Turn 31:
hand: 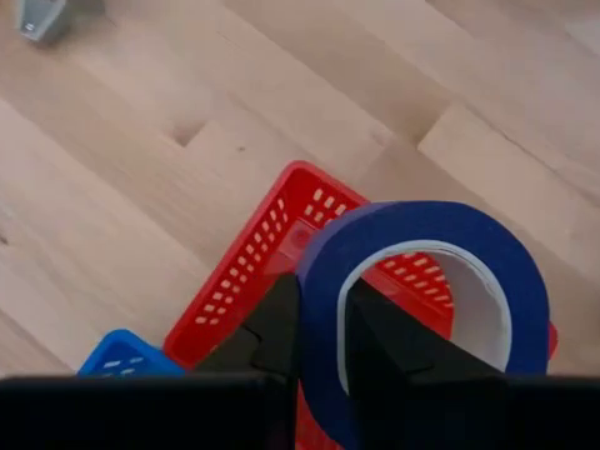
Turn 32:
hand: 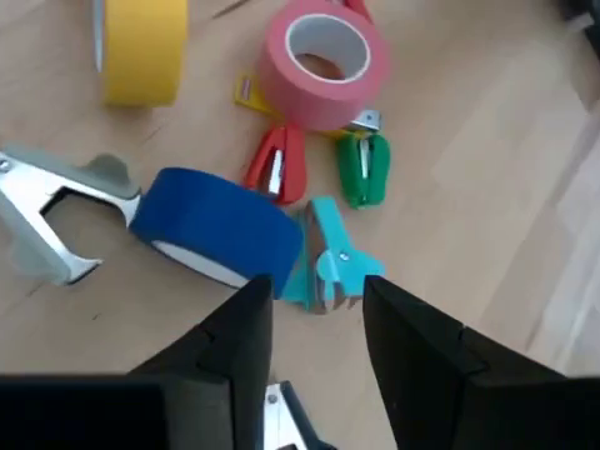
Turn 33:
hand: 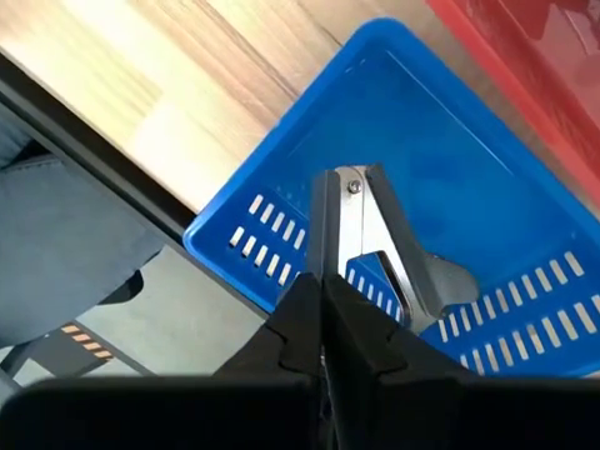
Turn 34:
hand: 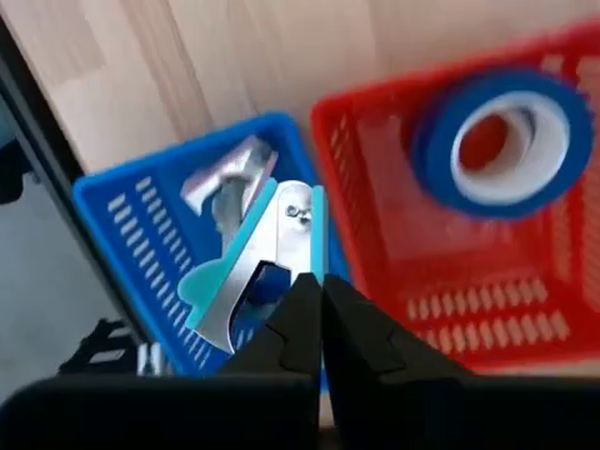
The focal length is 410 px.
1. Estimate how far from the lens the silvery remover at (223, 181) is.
216 mm
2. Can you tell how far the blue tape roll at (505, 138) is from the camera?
205 mm
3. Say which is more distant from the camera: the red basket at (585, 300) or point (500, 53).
the red basket at (585, 300)
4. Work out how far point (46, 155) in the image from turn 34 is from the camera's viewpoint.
248 mm
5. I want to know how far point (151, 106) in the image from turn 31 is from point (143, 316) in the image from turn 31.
132 mm
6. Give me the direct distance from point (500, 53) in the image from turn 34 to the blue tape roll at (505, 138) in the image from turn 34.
43 mm
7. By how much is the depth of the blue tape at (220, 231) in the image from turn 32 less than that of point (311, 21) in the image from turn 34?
72 mm
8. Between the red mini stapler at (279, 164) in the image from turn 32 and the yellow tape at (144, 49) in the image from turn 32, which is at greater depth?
the red mini stapler
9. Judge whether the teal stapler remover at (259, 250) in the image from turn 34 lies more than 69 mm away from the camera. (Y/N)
Y
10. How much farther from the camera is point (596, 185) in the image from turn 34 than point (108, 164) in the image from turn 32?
42 mm
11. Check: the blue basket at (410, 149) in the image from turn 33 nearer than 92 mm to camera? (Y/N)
N
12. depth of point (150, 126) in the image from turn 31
255 mm
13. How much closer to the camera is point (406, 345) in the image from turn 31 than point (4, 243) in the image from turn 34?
1291 mm
